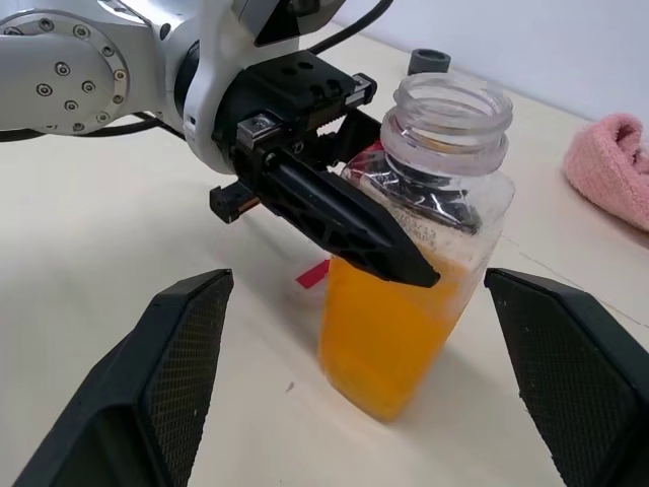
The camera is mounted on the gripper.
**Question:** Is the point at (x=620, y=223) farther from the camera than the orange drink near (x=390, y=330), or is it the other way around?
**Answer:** The point at (x=620, y=223)

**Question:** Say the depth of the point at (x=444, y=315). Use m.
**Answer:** About 0.141 m

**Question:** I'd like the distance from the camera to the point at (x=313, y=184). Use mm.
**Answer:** About 134 mm

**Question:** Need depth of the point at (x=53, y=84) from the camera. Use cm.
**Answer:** About 16.1 cm

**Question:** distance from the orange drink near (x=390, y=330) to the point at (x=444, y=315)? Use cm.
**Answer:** About 2.5 cm

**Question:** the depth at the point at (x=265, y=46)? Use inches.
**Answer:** About 5.8 in

